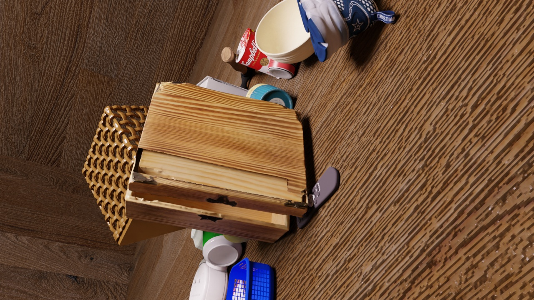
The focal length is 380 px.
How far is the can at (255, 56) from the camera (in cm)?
93.9
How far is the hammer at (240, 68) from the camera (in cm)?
107.8
